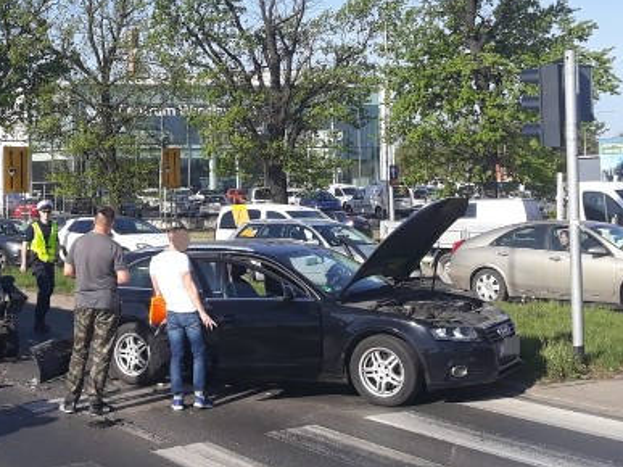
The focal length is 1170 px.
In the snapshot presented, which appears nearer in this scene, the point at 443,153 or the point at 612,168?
the point at 443,153

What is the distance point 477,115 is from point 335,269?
870 inches

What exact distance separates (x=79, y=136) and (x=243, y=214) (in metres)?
13.6

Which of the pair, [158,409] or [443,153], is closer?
[158,409]

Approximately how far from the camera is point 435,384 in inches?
421

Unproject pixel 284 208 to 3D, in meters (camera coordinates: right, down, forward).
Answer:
(-0.78, -0.71, 33.17)

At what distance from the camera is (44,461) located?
8681 millimetres

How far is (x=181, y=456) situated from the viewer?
29.2 ft

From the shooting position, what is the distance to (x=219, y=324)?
11363 millimetres

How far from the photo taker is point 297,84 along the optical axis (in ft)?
124

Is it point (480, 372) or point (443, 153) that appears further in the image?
point (443, 153)

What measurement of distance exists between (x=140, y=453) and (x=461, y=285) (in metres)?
11.8

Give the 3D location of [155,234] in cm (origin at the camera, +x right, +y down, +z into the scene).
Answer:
(-403, 3, 2997)

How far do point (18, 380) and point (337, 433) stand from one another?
4.32 meters

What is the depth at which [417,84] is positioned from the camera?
1296 inches

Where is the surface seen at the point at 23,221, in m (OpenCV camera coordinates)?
(-11.24, -0.45, 44.80)

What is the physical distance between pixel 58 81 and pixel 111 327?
3535 cm

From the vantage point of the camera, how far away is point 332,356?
1108 cm

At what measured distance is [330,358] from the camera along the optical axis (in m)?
11.1

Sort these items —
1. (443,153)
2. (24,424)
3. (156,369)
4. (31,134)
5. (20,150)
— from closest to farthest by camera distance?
(24,424)
(156,369)
(20,150)
(443,153)
(31,134)

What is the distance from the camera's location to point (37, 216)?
17340mm

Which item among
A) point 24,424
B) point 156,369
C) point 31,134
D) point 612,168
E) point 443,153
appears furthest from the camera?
point 612,168

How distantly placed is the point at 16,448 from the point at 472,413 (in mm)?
4061
